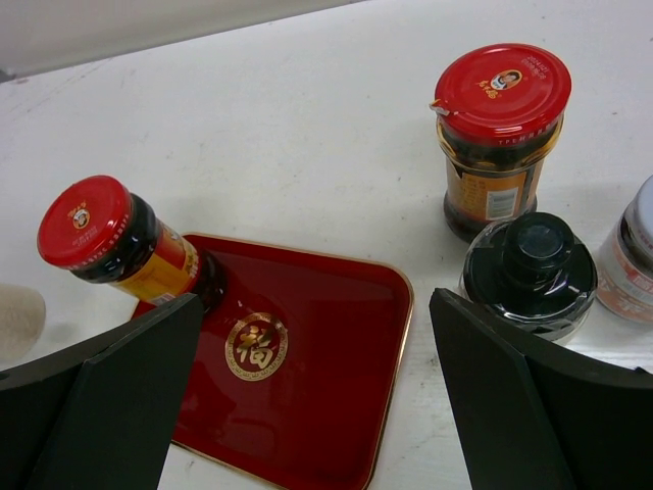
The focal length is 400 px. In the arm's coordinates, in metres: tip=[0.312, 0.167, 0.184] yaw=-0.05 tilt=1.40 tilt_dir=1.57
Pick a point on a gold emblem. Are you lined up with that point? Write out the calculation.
Gold emblem: at (257, 341)
Going straight down, the gripper lands at: (388, 380)
Offset right in the picture ≈ -0.106 m
Offset up in the picture ≈ 0.041 m
Picture right, in the arm's axes = (cos(yaw), sin(yaw)) = (cos(-0.05), sin(-0.05)) = (0.999, -0.050)
Picture up, in the arm's axes = (-sin(yaw), cos(yaw)) = (0.050, 0.999)
Move = offset right × picture right + offset up × picture up = -0.106 × (0.999, -0.050) + 0.041 × (0.050, 0.999) = (-0.104, 0.046) m
New position = tip + move = (0.312, 0.167) + (-0.104, 0.046) = (0.208, 0.213) m
Length of the move = √((-0.104)² + 0.046²) = 0.114 m
Lined up (within 0.02 m)? 0.114 ≥ 0.02, so no
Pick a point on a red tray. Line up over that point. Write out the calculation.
Red tray: at (289, 392)
Going straight down, the gripper lands at: (388, 380)
Offset right in the picture ≈ -0.077 m
Offset up in the picture ≈ -0.001 m
Picture right, in the arm's axes = (cos(yaw), sin(yaw)) = (cos(-0.05), sin(-0.05)) = (0.999, -0.050)
Picture up, in the arm's axes = (-sin(yaw), cos(yaw)) = (0.050, 0.999)
Move = offset right × picture right + offset up × picture up = -0.077 × (0.999, -0.050) + (-0.001) × (0.050, 0.999) = (-0.077, 0.003) m
New position = tip + move = (0.312, 0.167) + (-0.077, 0.003) = (0.235, 0.170) m
Length of the move = √((-0.077)² + 0.003²) = 0.077 m
Lined up before the move (within 0.02 m)? 0.077 ≥ 0.02, so no
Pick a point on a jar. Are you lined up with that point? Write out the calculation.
Jar: at (502, 96)
Going straight down, the gripper lands at: (388, 380)
Offset right in the picture ≈ 0.091 m
Offset up in the picture ≈ 0.108 m
Picture right, in the arm's axes = (cos(yaw), sin(yaw)) = (cos(-0.05), sin(-0.05)) = (0.999, -0.050)
Picture up, in the arm's axes = (-sin(yaw), cos(yaw)) = (0.050, 0.999)
Move = offset right × picture right + offset up × picture up = 0.091 × (0.999, -0.050) + 0.108 × (0.050, 0.999) = (0.096, 0.103) m
New position = tip + move = (0.312, 0.167) + (0.096, 0.103) = (0.408, 0.270) m
Length of the move = √(0.096² + 0.103²) = 0.141 m
Lined up (within 0.02 m)? 0.141 ≥ 0.02, so no
